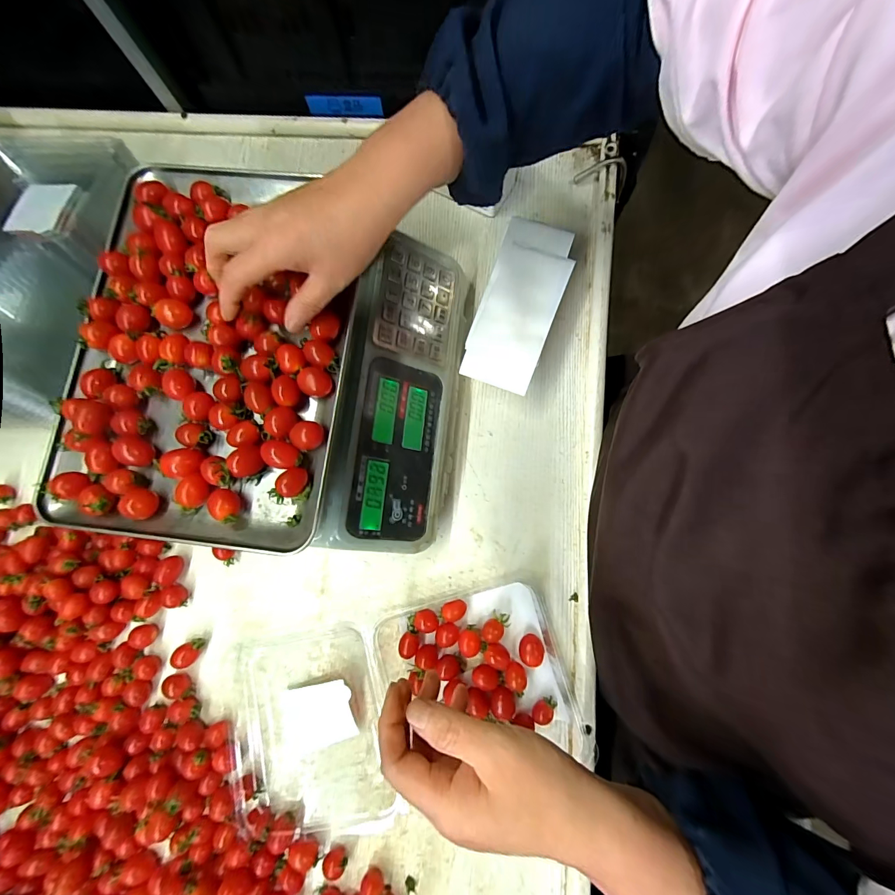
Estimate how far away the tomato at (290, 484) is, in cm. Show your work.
Endpoints: (275, 482), (309, 482)
Real span ≈ 2.8 cm
Span in pixels = 309 - 275 = 34 px
Focal length ≈ 380 px
Distance from the camera = focal length × real span / span in pixels = 380 × 2.8 / 34 = 31.3 cm
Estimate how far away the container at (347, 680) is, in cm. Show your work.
Endpoints: (243, 763), (569, 684)
Real span ≈ 33.8 cm
Span in pixels = √((569 - 243)² + (763 - 684)²) = 335 px
Distance from the camera = focal length × real span / span in pixels = 380 × 33.8 / 335 = 38.3 cm
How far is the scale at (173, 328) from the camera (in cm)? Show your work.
Endpoints: (71, 365), (457, 365)
Real span ≈ 37.8 cm
Span in pixels = 457 - 71 = 386 px
Distance from the camera = focal length × real span / span in pixels = 380 × 37.8 / 386 = 37.2 cm
